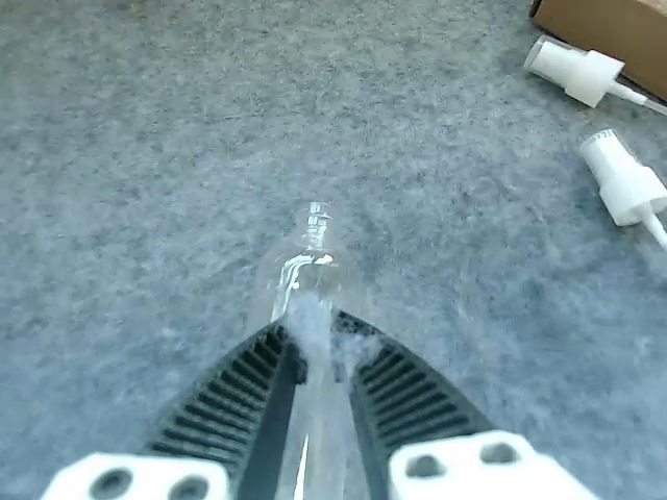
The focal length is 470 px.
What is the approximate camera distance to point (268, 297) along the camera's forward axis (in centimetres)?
19.7

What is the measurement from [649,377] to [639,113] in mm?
127

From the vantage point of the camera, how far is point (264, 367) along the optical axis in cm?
10.8

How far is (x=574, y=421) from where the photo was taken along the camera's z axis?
0.176 metres

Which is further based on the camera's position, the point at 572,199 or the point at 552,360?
the point at 572,199

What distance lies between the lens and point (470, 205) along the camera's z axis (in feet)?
0.691

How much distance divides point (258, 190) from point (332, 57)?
0.086 meters

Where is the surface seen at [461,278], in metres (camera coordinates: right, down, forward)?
(0.054, 0.011, 0.198)

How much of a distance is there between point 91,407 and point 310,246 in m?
0.107

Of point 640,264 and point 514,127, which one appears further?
point 514,127

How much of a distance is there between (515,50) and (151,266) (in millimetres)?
210

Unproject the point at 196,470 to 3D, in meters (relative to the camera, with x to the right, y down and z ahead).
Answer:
(-0.021, 0.034, 0.073)

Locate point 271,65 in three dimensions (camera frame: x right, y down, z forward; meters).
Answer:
(-0.032, -0.098, 0.247)

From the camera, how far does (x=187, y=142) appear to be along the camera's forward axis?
0.229 meters

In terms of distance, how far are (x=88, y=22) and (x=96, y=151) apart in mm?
91

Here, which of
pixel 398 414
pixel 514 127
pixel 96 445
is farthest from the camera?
pixel 514 127

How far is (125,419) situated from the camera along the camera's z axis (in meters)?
0.181

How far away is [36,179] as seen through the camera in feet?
0.734

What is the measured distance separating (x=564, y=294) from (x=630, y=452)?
6.2 cm

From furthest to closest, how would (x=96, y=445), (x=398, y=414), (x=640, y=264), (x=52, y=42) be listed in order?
(x=52, y=42)
(x=640, y=264)
(x=96, y=445)
(x=398, y=414)

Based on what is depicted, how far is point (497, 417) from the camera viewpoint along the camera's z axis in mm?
178

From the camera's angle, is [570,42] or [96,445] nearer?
[96,445]

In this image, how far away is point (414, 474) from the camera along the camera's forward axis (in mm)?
76
